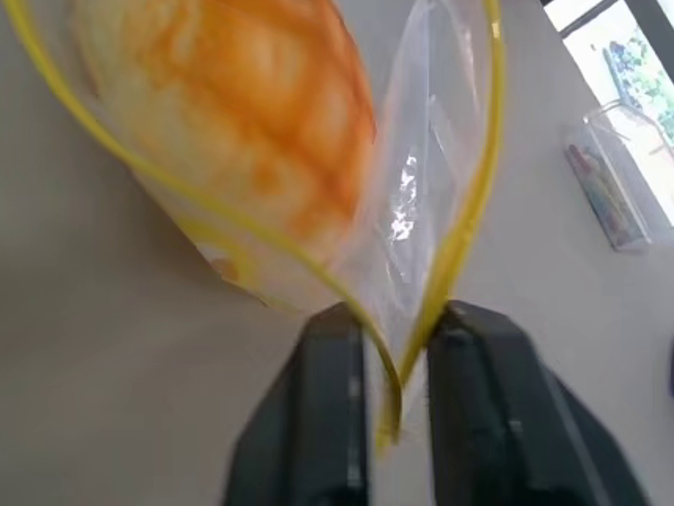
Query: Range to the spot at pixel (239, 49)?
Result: 11.6cm
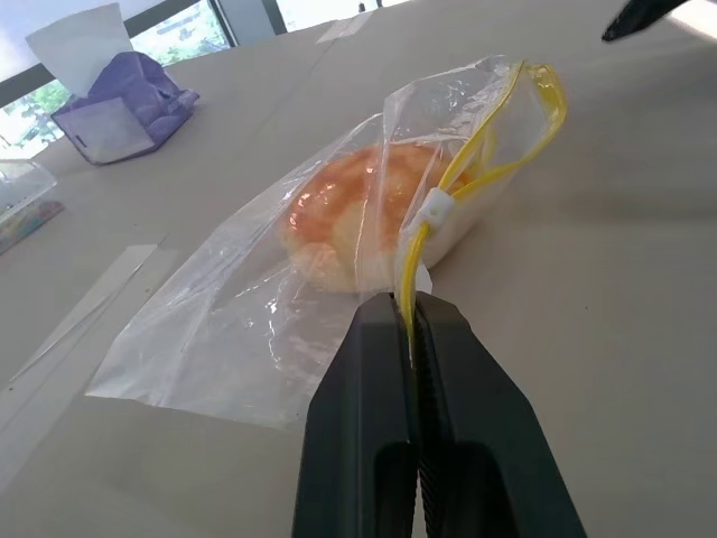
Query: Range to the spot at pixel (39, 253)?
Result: 35.1cm
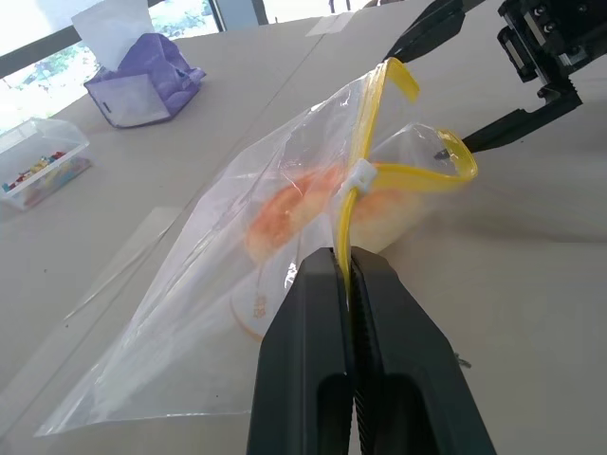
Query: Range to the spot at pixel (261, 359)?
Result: 6.4cm
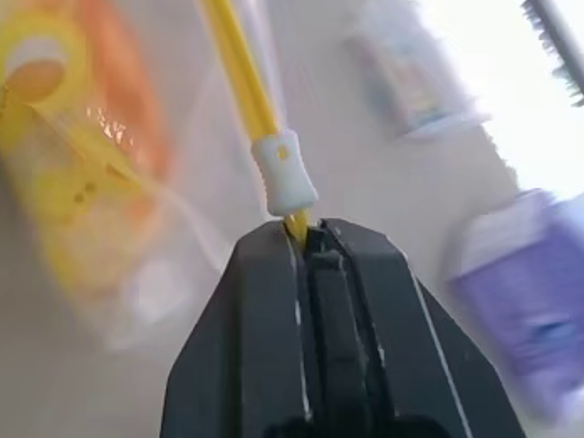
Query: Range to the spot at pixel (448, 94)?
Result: 43.5cm
